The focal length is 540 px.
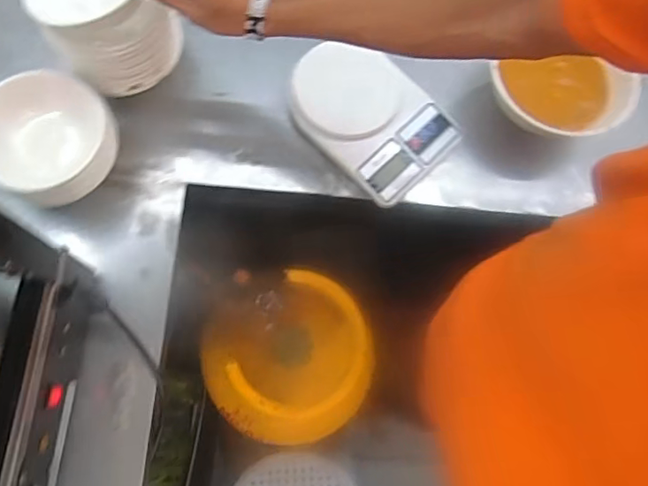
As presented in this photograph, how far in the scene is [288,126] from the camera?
2.312 ft

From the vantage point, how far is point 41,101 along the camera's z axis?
23.11 inches

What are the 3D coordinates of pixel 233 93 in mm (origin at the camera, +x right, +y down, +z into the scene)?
(-120, -200, 705)

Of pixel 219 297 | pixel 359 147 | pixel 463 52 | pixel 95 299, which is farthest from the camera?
pixel 219 297

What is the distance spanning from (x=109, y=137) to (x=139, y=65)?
9.3 cm

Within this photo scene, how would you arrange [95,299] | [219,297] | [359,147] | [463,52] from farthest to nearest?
[219,297]
[359,147]
[95,299]
[463,52]

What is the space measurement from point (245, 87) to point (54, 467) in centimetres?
49.4

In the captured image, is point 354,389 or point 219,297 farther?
point 219,297

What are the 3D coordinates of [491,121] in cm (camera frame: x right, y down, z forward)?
(22.4, -16.4, 73.4)

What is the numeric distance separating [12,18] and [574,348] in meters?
0.807

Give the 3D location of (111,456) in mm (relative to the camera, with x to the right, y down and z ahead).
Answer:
(-228, 229, 578)

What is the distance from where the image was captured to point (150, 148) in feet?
2.223

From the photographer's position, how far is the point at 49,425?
1.710 ft

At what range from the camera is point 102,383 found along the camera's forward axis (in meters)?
0.596

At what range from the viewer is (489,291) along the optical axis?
487mm

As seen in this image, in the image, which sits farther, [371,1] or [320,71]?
[320,71]

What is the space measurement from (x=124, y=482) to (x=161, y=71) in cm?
46.9

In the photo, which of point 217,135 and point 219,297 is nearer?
point 217,135

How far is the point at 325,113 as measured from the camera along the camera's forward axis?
0.682 meters

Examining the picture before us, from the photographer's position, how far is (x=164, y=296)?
0.648 m

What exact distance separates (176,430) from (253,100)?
0.647 meters

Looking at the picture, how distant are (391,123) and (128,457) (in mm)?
499

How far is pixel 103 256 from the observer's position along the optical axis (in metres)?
0.627
